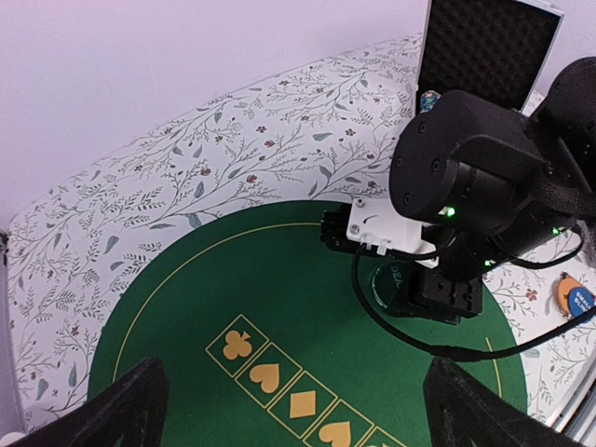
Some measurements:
the point at (551,147) depth value:
13.2cm
the point at (458,430) depth:
7.4cm
sensor-to-point at (548,221) distance:
13.9cm
